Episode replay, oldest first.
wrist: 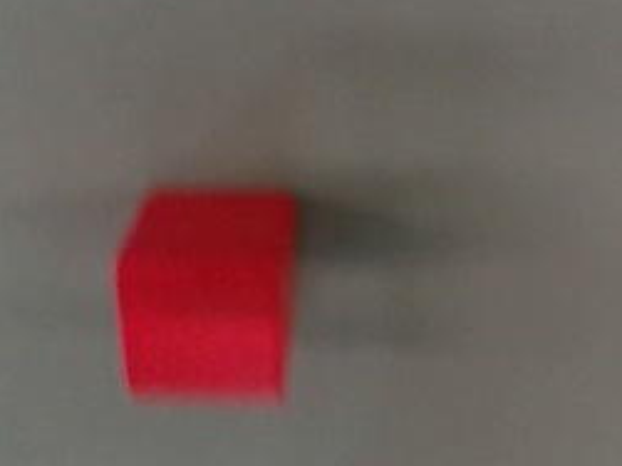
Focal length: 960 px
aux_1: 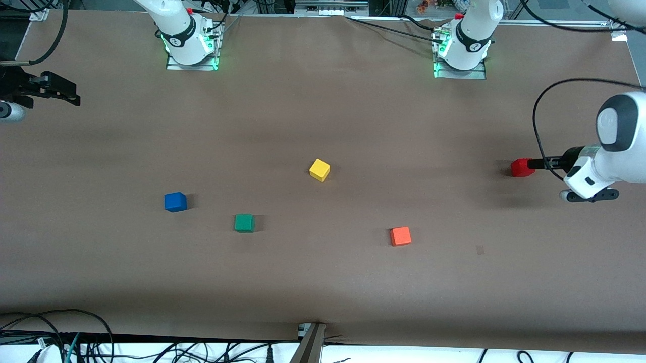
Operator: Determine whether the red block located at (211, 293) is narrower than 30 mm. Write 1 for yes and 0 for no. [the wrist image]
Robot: 0
